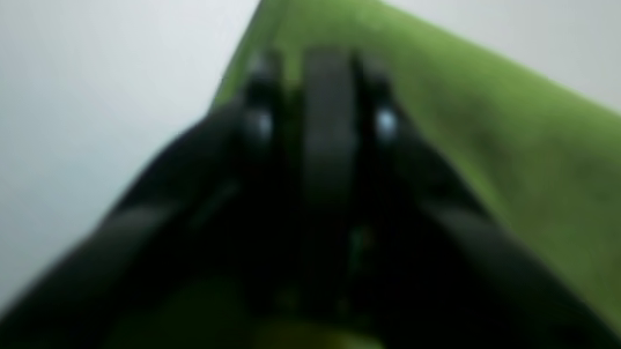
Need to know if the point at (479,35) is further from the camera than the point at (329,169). yes
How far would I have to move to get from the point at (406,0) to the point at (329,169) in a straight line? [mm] 75
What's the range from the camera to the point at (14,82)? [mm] 138
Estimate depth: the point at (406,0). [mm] 156
